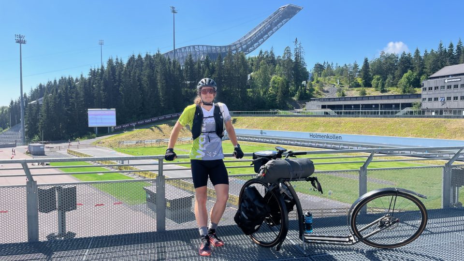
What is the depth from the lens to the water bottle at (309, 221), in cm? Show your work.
Opposite edges: (308, 211), (308, 233)
Physical size across the view ≈ 24.6 cm
Apparent size = 233 - 211 = 22 px
Focal length ≈ 310 px
Depth = focal length × physical size / apparent size = 310 × 24.6 / 22 = 346.6 cm
